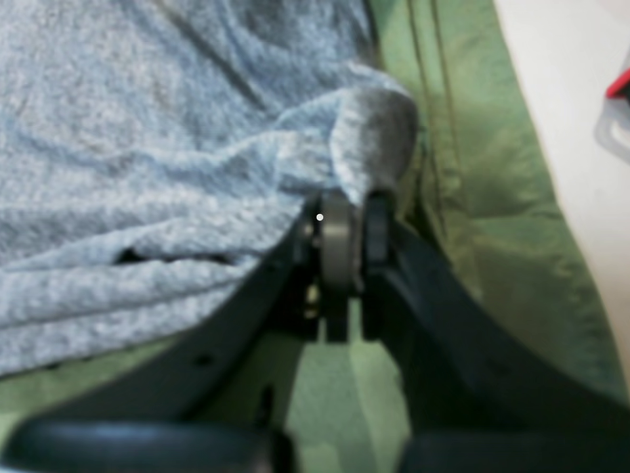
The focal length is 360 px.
Guess how far pixel (x=222, y=103) is from the lens.
20.0 cm

How far away does the T-shirt at pixel (x=125, y=163) sit from the point where this was shot?
19.9 cm

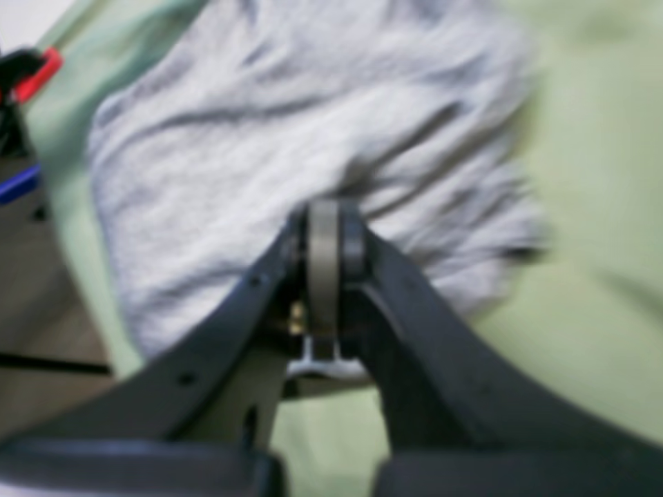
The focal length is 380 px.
Guess how far the T-shirt at pixel (x=275, y=139) is from the lens.
22.8 cm

How far away does pixel (x=487, y=63) sit from the point where this was shot?
19.2 cm

